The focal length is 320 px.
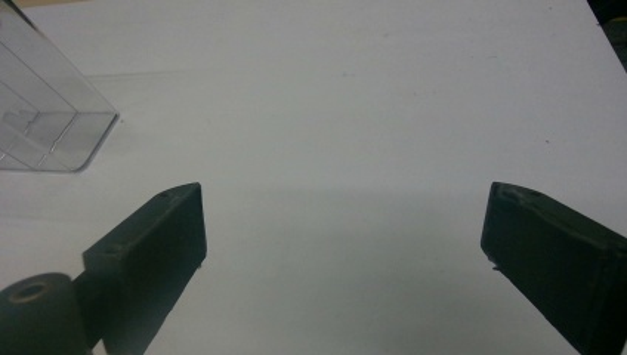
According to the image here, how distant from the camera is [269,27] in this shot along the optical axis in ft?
0.926

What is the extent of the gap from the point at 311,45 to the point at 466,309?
0.700 feet

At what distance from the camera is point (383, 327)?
5.46 inches

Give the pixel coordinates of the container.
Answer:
[52, 120]

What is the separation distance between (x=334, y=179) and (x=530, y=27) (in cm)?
18.0

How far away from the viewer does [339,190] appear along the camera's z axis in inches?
7.10

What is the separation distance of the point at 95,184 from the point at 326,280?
173 millimetres

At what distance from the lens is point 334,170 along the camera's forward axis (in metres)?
0.188

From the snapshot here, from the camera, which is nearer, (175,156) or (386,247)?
(386,247)

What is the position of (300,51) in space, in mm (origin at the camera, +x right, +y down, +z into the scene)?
(-10, -100, 256)

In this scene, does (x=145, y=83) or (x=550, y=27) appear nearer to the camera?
(x=550, y=27)

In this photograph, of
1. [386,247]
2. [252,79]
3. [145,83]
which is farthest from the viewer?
[145,83]

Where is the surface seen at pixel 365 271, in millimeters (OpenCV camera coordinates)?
(25, 45, 153)

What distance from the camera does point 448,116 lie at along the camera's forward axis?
195 mm

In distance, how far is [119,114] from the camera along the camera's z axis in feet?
0.839

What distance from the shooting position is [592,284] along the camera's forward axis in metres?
0.063

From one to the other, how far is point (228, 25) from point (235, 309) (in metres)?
0.252

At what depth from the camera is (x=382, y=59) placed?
233mm
